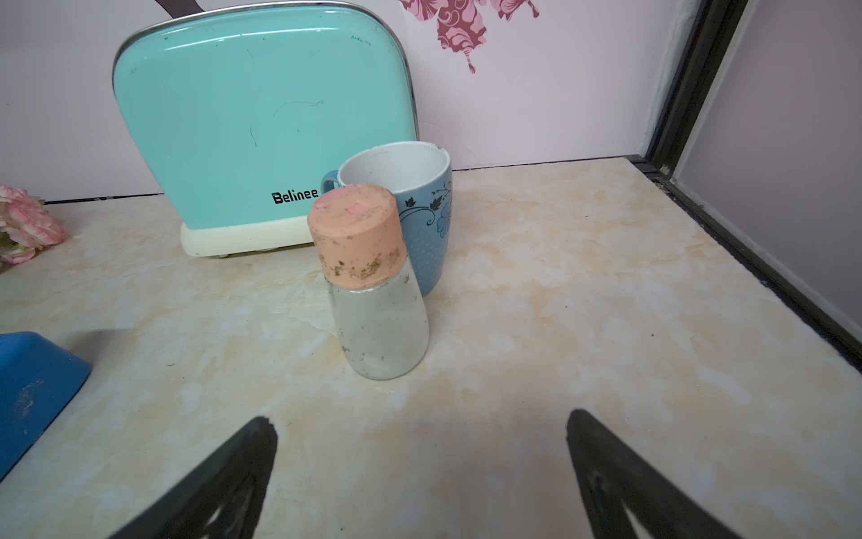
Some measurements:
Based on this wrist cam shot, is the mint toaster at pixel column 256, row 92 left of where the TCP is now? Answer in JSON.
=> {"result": true}
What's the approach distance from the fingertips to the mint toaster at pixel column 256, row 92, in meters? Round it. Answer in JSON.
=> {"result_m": 0.22}
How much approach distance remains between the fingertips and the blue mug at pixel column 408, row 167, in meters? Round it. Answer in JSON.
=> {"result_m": 0.19}
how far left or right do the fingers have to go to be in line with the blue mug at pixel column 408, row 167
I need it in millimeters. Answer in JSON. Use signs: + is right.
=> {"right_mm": -12}
